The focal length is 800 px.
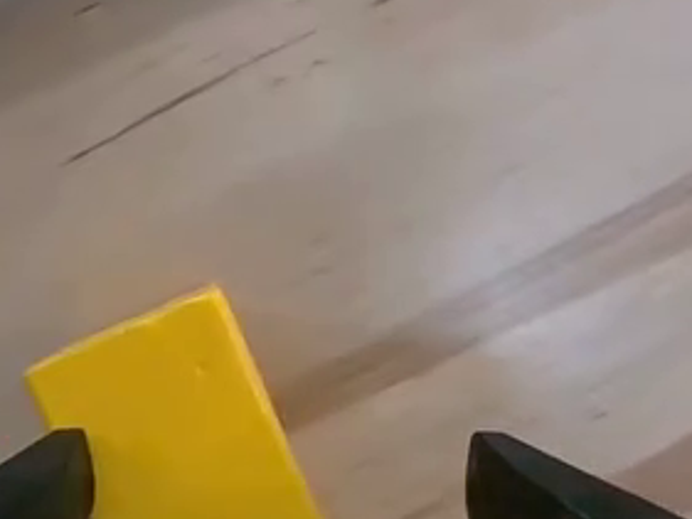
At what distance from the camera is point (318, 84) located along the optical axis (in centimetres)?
13.1

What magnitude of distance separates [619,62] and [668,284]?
3.7 cm

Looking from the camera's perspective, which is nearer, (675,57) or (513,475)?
(513,475)

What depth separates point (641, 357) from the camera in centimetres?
14.1

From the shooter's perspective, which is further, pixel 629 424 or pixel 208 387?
pixel 629 424

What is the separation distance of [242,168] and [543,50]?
5.2 cm

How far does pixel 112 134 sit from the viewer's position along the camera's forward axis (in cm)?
12.4

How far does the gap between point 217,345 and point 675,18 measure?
0.094 metres

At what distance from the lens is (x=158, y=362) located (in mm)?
98

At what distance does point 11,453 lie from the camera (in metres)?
0.121

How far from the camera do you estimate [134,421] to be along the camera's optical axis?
3.82 inches

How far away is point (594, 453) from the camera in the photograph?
0.458 ft

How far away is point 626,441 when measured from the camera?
0.462ft

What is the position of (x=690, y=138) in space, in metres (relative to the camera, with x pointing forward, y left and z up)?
(0.142, -0.055, 0.019)

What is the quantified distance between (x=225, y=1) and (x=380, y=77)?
0.089 ft

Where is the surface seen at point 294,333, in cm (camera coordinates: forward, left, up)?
(13.0, 0.9, -1.2)

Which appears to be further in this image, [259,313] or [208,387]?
[259,313]

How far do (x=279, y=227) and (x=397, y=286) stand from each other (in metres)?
0.022

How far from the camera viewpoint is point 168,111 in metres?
0.126

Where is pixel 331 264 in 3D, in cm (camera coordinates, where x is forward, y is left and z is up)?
(13.1, 0.3, -0.1)

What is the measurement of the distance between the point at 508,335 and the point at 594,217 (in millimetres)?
24
